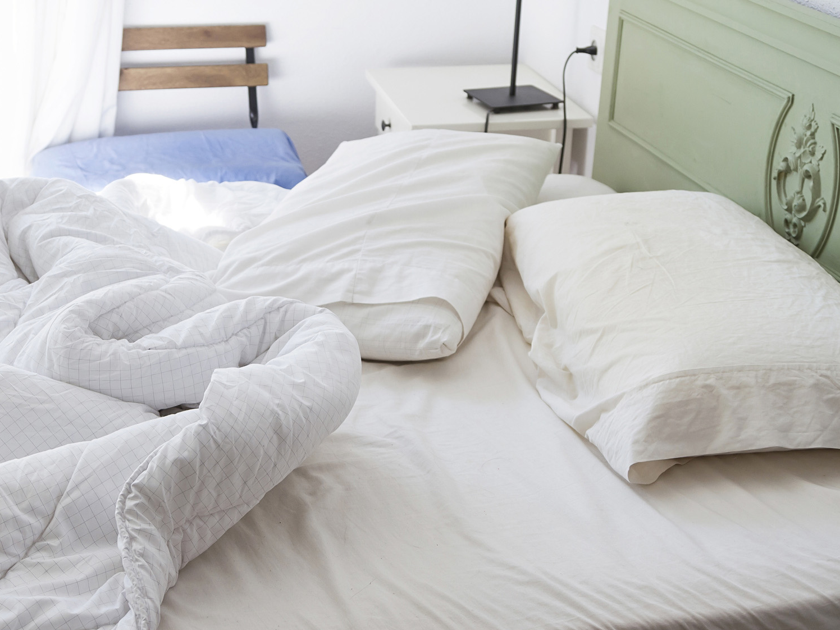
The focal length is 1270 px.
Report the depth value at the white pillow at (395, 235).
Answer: 1.98 m
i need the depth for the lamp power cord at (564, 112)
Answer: 2.57 m
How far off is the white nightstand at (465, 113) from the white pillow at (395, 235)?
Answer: 0.72 m
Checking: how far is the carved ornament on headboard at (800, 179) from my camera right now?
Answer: 1.87 m
